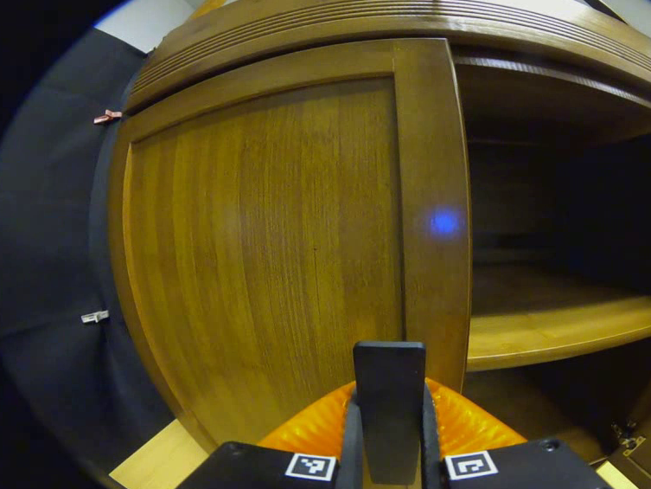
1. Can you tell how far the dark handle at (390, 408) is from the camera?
approximately 102 mm
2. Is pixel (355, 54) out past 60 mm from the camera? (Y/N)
Y
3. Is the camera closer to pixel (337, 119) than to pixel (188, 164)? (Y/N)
Y
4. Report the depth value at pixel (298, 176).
approximately 151 mm
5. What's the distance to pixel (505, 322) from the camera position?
approximately 183 mm
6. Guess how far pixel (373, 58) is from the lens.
approximately 128 mm
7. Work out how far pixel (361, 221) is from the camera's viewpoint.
approximately 143 mm
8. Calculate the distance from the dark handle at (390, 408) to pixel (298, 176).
approximately 142 mm
